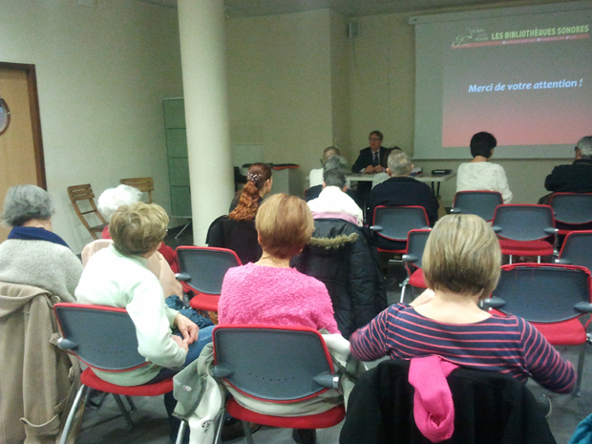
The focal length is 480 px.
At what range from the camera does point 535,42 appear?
6.47 m

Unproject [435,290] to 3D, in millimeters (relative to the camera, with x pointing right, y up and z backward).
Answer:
(378, -186, -1312)

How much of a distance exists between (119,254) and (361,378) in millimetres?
1092

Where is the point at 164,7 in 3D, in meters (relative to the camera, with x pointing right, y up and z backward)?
(-1.83, 2.99, -6.75)

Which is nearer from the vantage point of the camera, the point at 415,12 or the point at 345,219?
the point at 345,219

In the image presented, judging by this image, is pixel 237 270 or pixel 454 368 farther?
pixel 237 270

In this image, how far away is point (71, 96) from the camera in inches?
214

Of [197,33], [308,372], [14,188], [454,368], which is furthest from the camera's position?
[197,33]

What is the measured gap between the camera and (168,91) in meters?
6.93

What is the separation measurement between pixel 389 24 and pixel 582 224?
4550mm

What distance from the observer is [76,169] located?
555 centimetres

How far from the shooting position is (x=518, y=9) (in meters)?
6.41

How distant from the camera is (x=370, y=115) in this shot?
7609 millimetres

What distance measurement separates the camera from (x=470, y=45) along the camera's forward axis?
22.2 ft

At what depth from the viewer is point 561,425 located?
2.21 metres

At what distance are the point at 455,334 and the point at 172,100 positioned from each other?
6.14 metres

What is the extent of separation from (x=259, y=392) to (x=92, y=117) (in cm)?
504

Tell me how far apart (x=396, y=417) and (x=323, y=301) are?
1.73 feet

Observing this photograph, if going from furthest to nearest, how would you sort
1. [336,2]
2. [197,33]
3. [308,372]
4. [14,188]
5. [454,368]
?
[336,2] → [197,33] → [14,188] → [308,372] → [454,368]

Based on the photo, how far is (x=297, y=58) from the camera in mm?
7078

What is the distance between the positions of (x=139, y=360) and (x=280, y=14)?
6364mm

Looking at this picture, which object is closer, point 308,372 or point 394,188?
point 308,372

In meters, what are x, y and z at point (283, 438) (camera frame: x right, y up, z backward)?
(-0.06, -0.97, -2.17)
